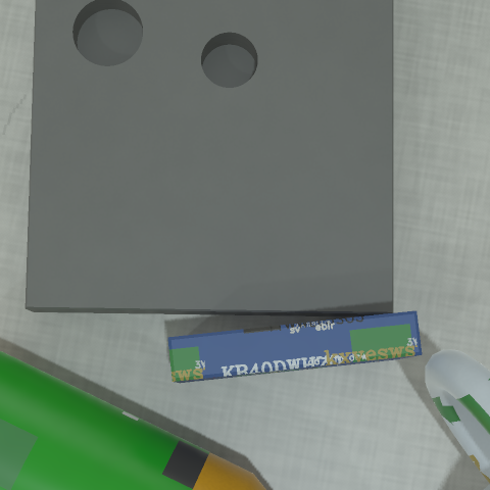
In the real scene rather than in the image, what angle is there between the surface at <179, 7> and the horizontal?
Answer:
Roughly 0 degrees.
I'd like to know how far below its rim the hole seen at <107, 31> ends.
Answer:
Roughly 11 millimetres.
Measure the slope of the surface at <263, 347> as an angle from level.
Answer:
Roughly 0 degrees.
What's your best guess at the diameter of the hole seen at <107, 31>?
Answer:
Roughly 20 millimetres.
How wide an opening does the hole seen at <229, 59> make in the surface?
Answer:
Roughly 16 millimetres.
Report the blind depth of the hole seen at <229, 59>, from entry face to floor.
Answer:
Roughly 12 millimetres.
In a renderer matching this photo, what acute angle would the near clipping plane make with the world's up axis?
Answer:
Roughly 83 degrees.
